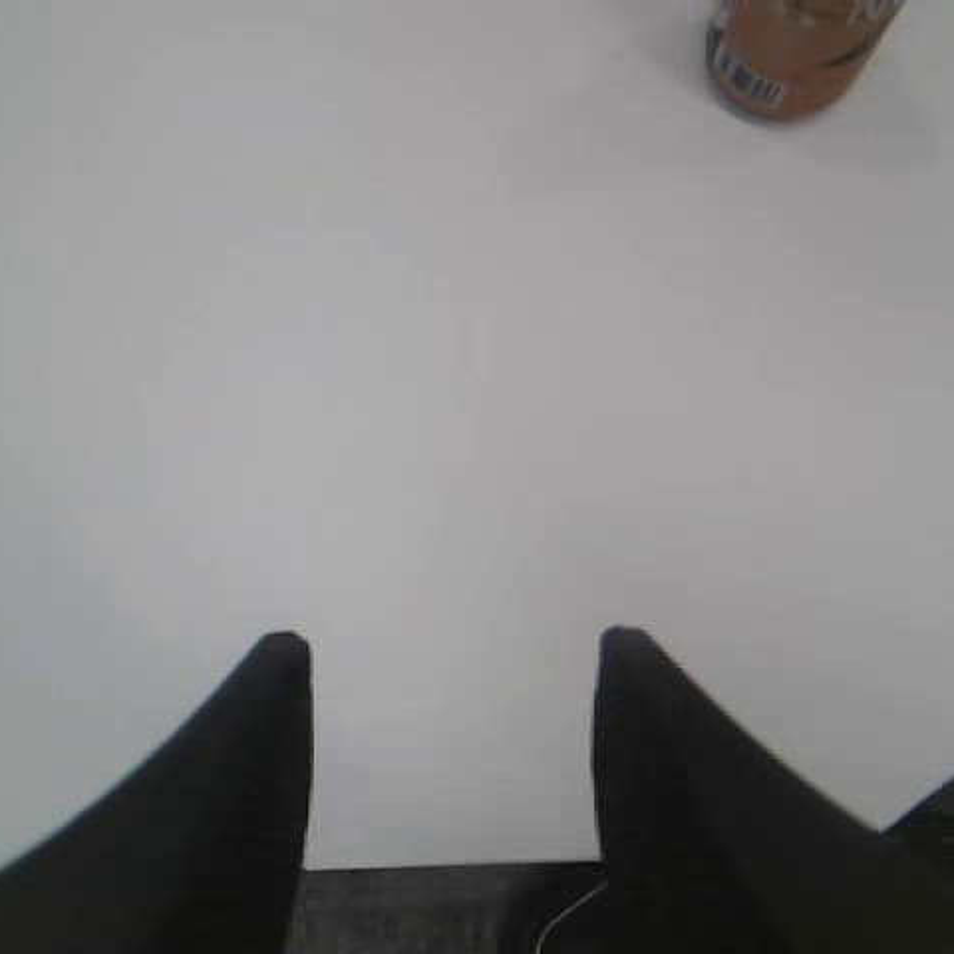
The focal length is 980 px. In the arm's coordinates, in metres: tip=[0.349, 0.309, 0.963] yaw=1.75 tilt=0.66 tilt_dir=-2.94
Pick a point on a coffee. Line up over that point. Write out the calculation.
Coffee: pixel (786, 56)
Going straight down, the gripper lands at: (450, 724)
Gap right in the image ≈ 0.109 m
Gap up in the image ≈ 0.213 m
Image right, in the arm's axes = (cos(yaw), sin(yaw)) = (cos(1.75), sin(1.75)) = (-0.178, 0.984)
Image up, in the arm's axes = (-sin(yaw), cos(yaw)) = (-0.984, -0.178)
Move = gap right × image right + gap up × image up = 0.109 × (-0.178, 0.984) + 0.213 × (-0.984, -0.178) = (-0.229, 0.069) m
Target = tip + move = (0.349, 0.309) + (-0.229, 0.069) = (0.120, 0.378) m
Distance to move = √((-0.229)² + 0.069²) = 0.239 m
Lined up before moving (within 0.02 m)? 0.239 ≥ 0.02, so no
